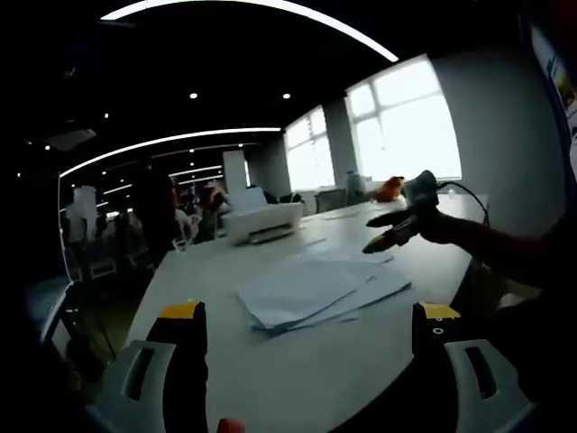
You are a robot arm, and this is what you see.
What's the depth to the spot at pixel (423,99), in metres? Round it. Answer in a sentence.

By my estimate, the spot at pixel (423,99) is 1.7 m from the camera.

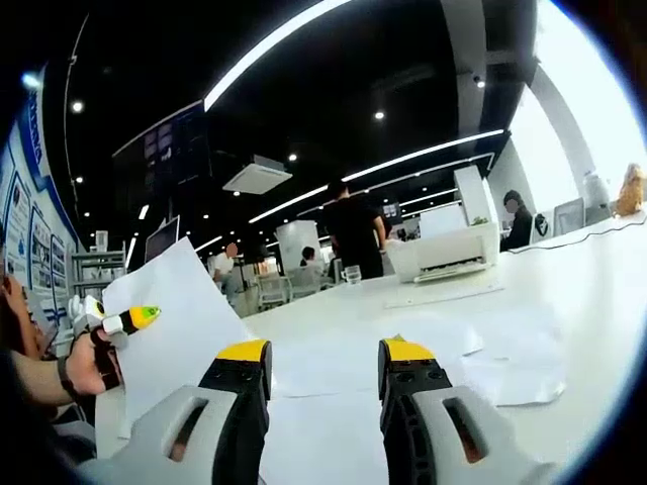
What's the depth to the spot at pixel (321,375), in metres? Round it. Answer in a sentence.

By my estimate, the spot at pixel (321,375) is 0.2 m from the camera.

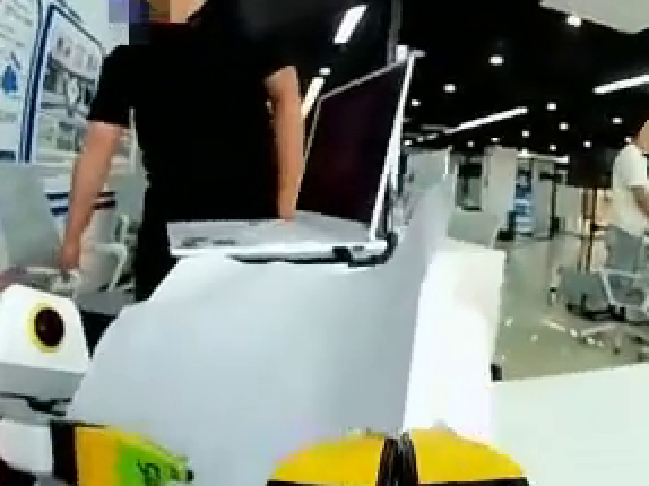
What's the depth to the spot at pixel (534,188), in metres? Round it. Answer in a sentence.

By my estimate, the spot at pixel (534,188) is 4.5 m from the camera.

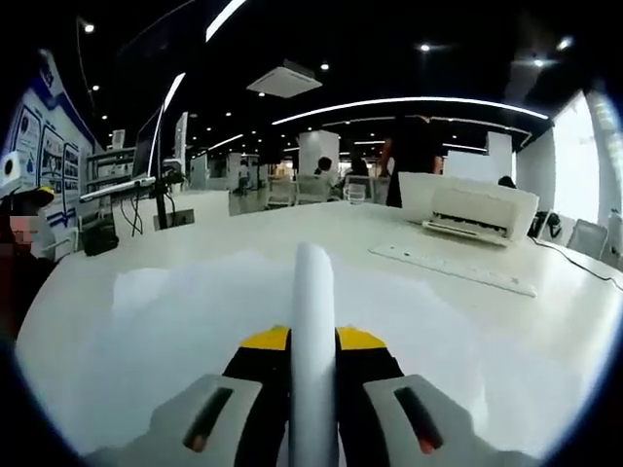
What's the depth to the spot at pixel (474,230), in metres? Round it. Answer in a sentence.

By my estimate, the spot at pixel (474,230) is 0.4 m from the camera.

